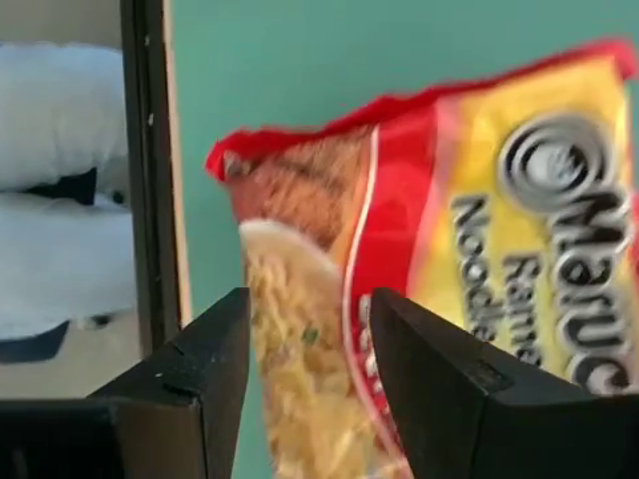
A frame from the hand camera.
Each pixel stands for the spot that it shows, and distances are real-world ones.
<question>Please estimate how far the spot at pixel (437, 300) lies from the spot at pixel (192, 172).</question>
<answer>About 0.105 m</answer>
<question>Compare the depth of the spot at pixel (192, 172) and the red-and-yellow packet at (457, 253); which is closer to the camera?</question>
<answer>The red-and-yellow packet at (457, 253)</answer>
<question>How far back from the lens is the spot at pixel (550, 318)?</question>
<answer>About 0.106 m</answer>
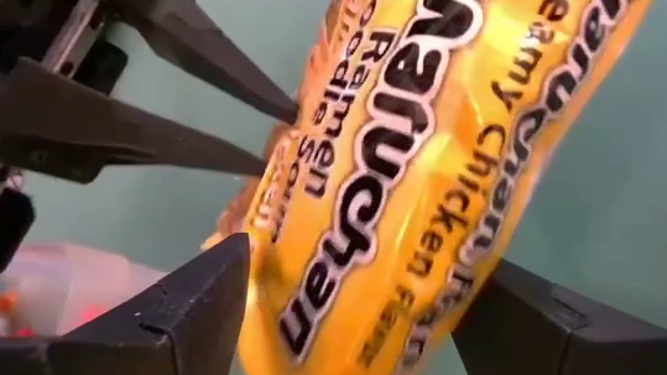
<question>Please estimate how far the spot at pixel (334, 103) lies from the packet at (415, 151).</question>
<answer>About 0.026 m</answer>
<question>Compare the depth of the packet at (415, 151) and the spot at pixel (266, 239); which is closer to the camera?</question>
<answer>The packet at (415, 151)</answer>
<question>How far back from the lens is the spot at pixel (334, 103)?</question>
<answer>About 0.091 m</answer>
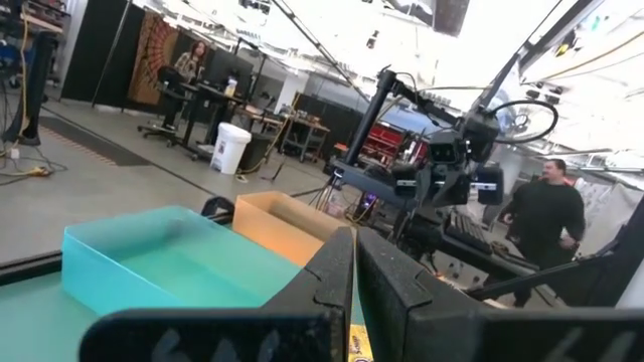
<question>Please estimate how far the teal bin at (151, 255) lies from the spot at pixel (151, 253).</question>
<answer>About 0.006 m</answer>
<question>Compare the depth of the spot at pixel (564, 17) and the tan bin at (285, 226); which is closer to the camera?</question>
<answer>The tan bin at (285, 226)</answer>
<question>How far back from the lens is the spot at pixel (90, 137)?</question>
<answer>About 3.847 m</answer>
